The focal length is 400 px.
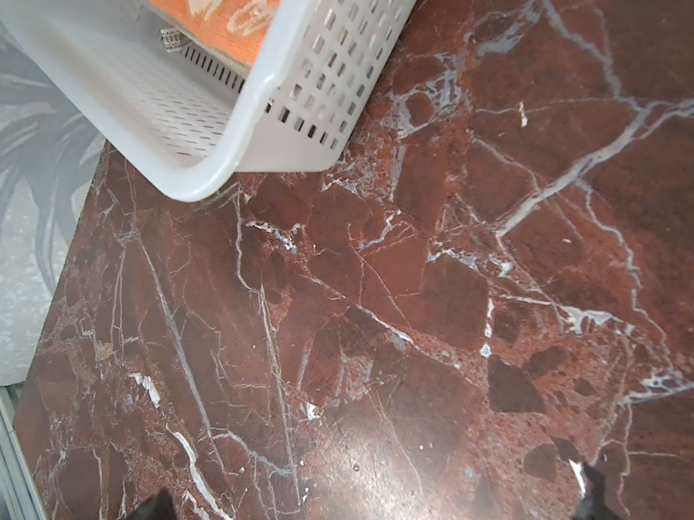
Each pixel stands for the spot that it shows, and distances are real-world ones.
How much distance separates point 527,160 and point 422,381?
12.1 cm

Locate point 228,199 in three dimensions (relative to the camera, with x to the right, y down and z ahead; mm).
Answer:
(-93, -44, 325)

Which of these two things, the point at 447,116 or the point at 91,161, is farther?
the point at 91,161

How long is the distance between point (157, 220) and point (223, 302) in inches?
4.67

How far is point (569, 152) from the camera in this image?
0.19 metres

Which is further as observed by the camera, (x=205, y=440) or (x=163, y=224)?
(x=163, y=224)

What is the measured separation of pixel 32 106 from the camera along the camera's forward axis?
45.4 centimetres

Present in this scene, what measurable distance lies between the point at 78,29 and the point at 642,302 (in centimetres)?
44.6

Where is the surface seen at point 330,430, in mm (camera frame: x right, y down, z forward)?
(-10, 101, 246)

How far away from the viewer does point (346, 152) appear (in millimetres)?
262

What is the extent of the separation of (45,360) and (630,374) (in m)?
0.58

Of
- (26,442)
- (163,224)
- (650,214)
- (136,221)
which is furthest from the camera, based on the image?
(26,442)

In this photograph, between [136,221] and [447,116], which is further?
[136,221]

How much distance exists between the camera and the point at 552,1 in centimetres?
19.9

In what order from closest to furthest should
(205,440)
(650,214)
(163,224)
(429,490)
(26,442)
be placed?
1. (650,214)
2. (429,490)
3. (205,440)
4. (163,224)
5. (26,442)

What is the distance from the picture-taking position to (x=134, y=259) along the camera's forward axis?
397 millimetres

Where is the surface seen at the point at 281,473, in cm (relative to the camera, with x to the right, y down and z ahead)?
(-4.4, 13.6, 26.6)

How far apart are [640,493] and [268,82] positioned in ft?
0.70

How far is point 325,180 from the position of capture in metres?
0.27

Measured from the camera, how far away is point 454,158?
21.9 centimetres

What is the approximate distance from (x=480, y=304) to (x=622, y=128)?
0.319 ft

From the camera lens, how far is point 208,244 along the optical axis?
33.4 centimetres

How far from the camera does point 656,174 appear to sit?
166 millimetres
